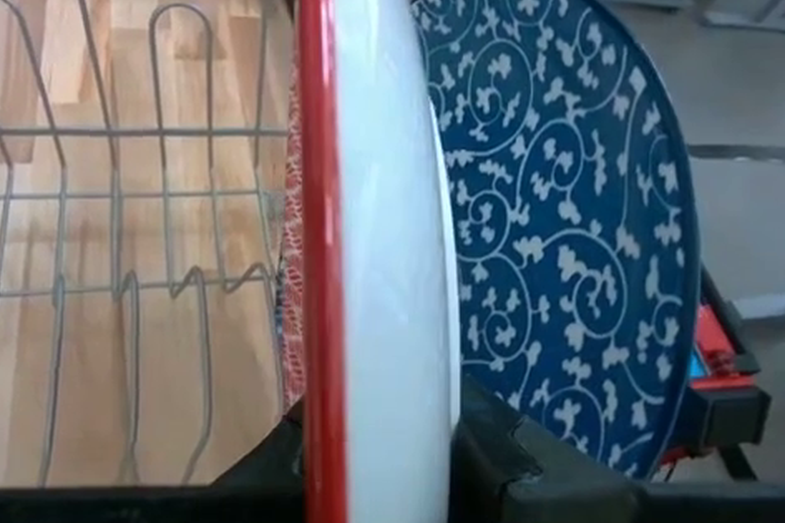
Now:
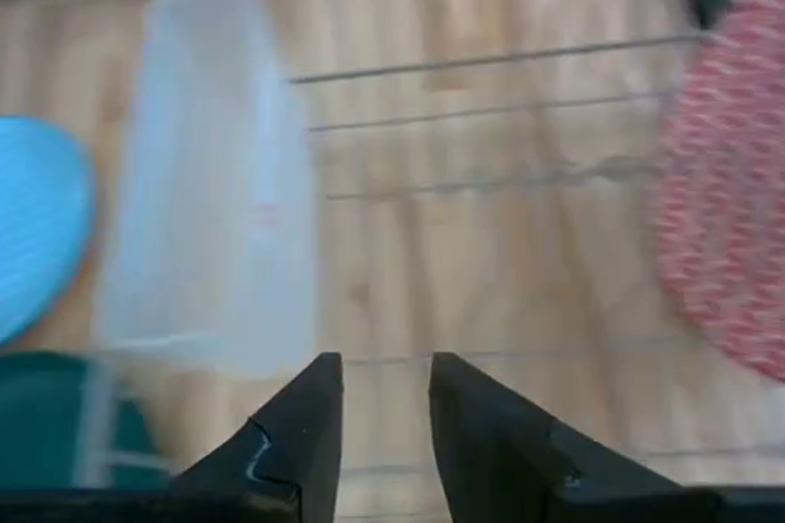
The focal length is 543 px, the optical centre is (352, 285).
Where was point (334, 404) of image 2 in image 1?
on the gripper
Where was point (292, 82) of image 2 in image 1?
out of view
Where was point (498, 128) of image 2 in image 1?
[66, 219]
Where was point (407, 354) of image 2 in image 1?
out of view
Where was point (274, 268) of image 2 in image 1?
out of view
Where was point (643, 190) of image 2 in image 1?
[228, 307]
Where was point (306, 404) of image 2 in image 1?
on the gripper
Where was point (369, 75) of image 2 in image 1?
out of view
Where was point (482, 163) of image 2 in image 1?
[30, 264]
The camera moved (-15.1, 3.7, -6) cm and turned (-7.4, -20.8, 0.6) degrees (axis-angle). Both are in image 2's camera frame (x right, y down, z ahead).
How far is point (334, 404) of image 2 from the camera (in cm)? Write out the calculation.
Match in image 1: it moves with the camera, so can't triangulate
Depth: about 8.3 cm
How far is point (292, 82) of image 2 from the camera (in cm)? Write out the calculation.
Match in image 1: out of view, so can't triangulate
Depth: about 43.9 cm
